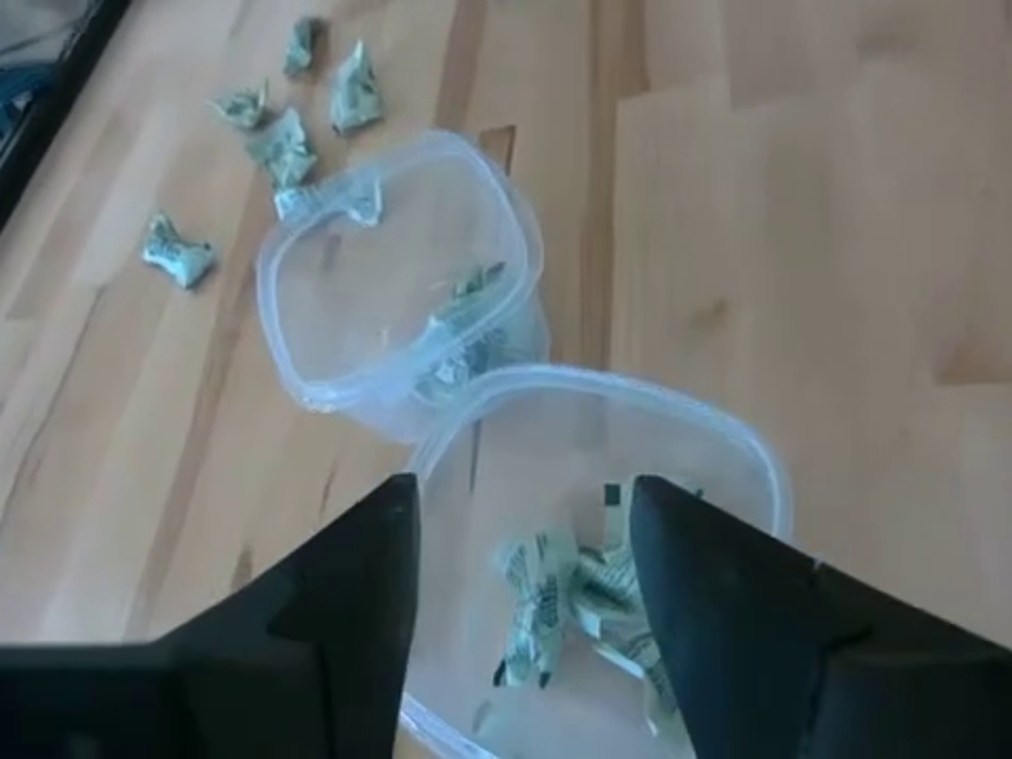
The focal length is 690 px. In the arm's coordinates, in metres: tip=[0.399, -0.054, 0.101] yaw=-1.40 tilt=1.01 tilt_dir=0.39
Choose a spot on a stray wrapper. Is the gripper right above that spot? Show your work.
Stray wrapper: at (355, 106)
Going straight down, the gripper lands at: (609, 634)
Error right in the picture ≈ -0.095 m
Error up in the picture ≈ 0.265 m
Picture right, in the arm's axes = (cos(yaw), sin(yaw)) = (cos(-1.40), sin(-1.40)) = (0.170, -0.985)
Picture up, in the arm's axes = (-sin(yaw), cos(yaw)) = (0.985, 0.170)
Move = error right × picture right + error up × picture up = -0.095 × (0.170, -0.985) + 0.265 × (0.985, 0.170) = (0.245, 0.139) m
Goal = tip + move = (0.399, -0.054) + (0.245, 0.139) = (0.644, 0.085) m
Distance to move = √(0.245² + 0.139²) = 0.282 m
Lined up (within 0.02 m)? 0.282 ≥ 0.02, so no
